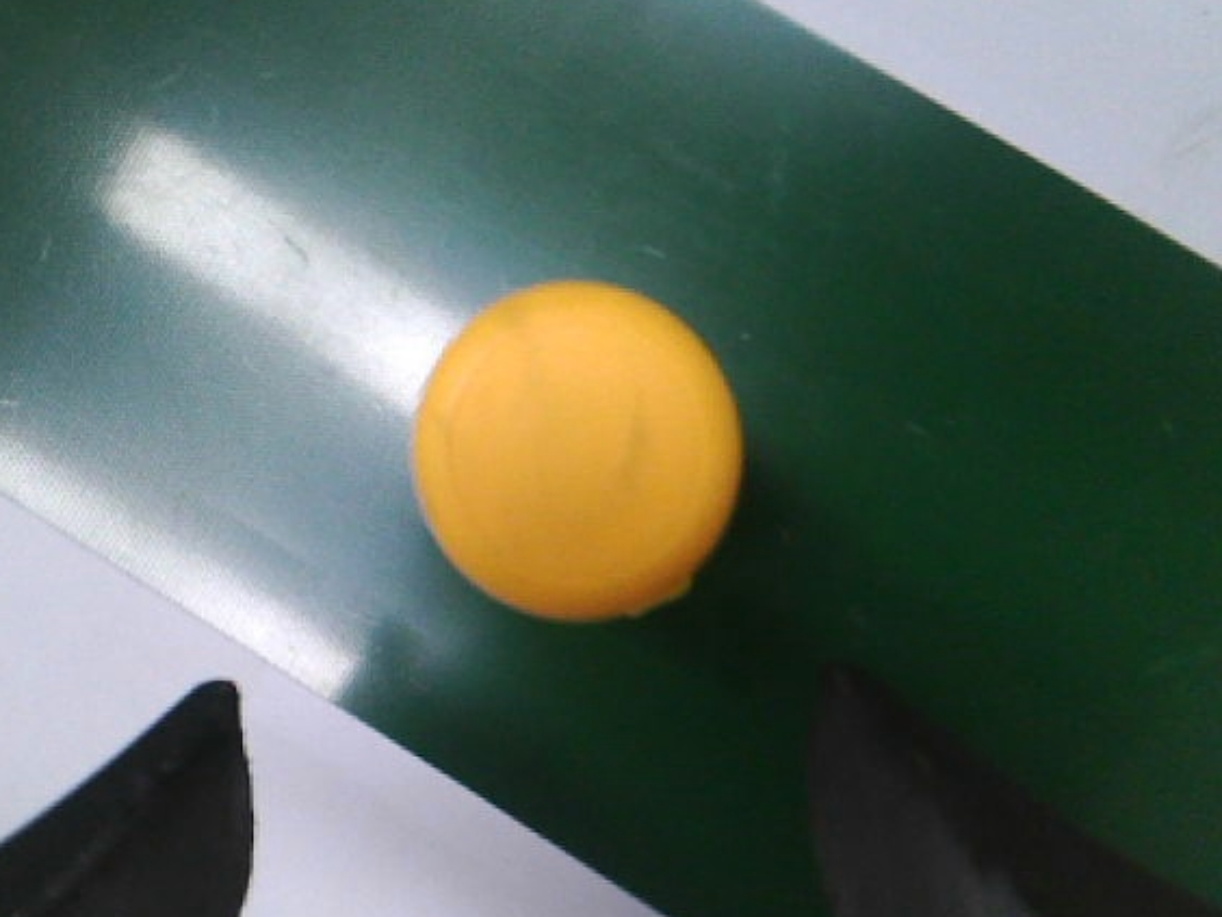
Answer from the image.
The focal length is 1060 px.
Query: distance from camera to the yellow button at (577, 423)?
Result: around 123 millimetres
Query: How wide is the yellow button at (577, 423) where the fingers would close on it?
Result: around 39 millimetres
